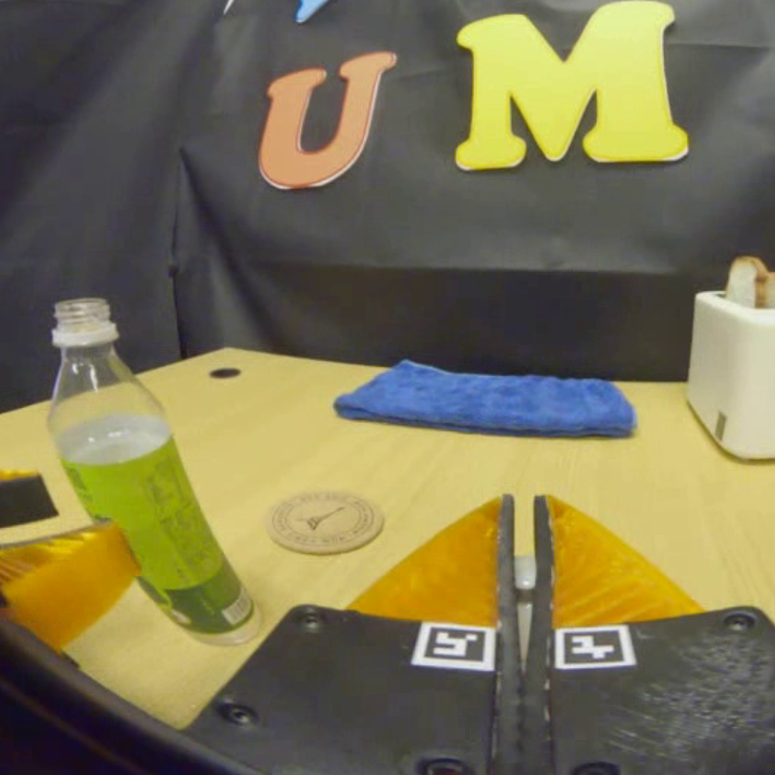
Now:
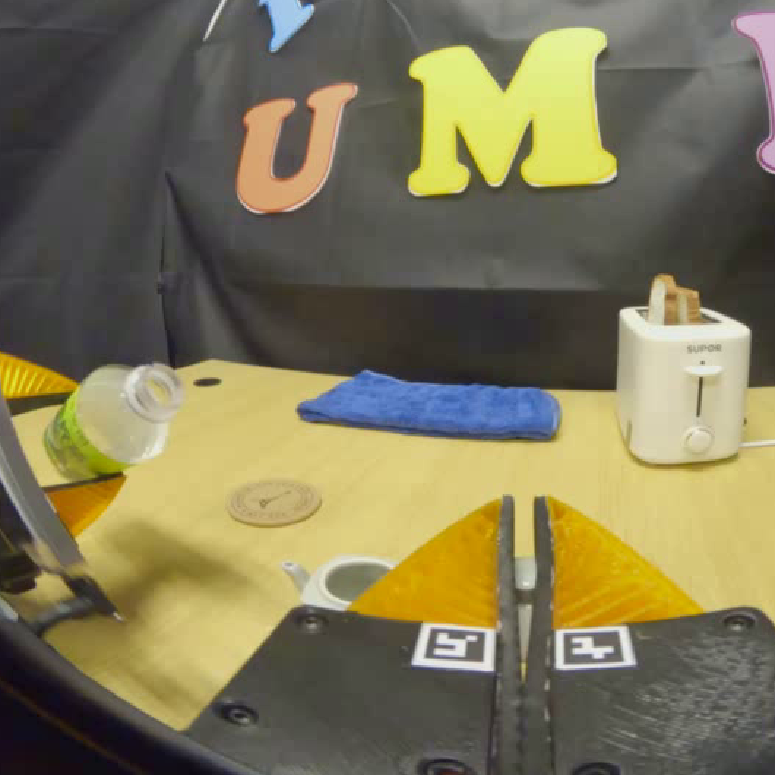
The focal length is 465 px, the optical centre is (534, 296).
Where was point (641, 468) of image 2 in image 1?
[731, 464]
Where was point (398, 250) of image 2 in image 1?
[444, 228]
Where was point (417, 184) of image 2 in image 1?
[466, 157]
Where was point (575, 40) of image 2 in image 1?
[640, 12]
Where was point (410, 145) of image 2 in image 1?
[457, 116]
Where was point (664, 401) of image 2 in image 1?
[766, 391]
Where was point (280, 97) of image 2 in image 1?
[309, 67]
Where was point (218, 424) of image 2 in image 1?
[243, 423]
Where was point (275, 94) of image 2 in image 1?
[304, 64]
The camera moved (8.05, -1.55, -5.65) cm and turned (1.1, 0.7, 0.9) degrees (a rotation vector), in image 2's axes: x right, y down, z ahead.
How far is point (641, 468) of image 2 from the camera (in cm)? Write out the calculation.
In image 1: (731, 464)
Lens distortion: too large to triangulate
Estimated depth ~ 44.7 cm
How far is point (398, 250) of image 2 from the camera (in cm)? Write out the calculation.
In image 1: (444, 228)
Lens distortion: too large to triangulate
Estimated depth ~ 75.4 cm
